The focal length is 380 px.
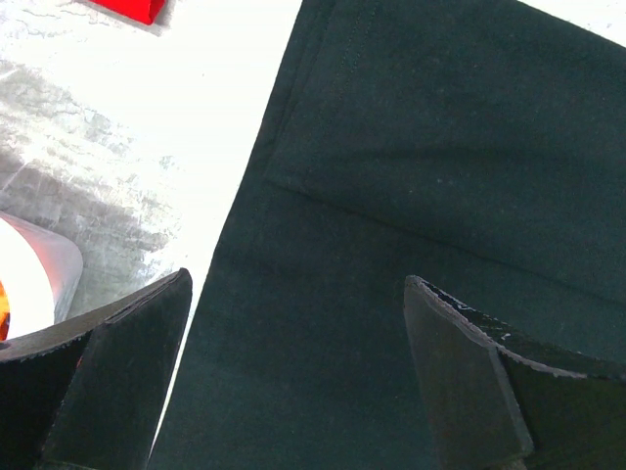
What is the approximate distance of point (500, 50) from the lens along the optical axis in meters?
0.220

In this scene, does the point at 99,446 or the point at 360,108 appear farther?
the point at 360,108

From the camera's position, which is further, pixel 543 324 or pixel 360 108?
pixel 543 324

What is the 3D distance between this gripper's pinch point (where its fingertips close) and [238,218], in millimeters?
95

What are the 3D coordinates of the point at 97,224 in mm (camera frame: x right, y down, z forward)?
(-129, -8, 229)

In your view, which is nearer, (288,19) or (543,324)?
(288,19)

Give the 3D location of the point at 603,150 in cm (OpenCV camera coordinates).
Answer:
(18.0, -5.4, 23.3)

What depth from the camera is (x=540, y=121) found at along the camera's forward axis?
228 millimetres

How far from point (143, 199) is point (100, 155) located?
0.114ft

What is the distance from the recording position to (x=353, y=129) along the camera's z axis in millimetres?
225

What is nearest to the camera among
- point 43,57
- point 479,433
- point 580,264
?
point 479,433

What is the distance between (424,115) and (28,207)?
0.790 feet

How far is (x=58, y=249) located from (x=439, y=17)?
24.1 centimetres

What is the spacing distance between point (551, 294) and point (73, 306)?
1.004 ft

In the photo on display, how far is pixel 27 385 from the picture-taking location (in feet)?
0.211

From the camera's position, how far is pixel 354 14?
0.213m

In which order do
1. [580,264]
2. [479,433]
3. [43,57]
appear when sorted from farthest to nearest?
[580,264] → [43,57] → [479,433]

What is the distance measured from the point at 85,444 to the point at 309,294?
0.550 feet

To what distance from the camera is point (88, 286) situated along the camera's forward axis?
0.771 ft

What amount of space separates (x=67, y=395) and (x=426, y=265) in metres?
0.207

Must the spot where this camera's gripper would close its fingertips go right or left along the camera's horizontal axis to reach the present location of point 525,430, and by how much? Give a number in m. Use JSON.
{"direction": "right", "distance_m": 0.042}

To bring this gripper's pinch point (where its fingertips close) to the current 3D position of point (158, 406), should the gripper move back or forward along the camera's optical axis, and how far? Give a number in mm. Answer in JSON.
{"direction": "back", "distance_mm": 31}

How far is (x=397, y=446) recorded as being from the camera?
0.264m

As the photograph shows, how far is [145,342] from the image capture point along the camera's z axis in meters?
0.108

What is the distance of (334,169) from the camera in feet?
0.749

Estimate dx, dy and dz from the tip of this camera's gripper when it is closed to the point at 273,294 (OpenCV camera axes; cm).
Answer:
(-1.8, 1.8, 9.1)

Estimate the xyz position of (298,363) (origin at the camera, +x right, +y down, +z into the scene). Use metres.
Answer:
(-0.008, 0.082, 0.249)
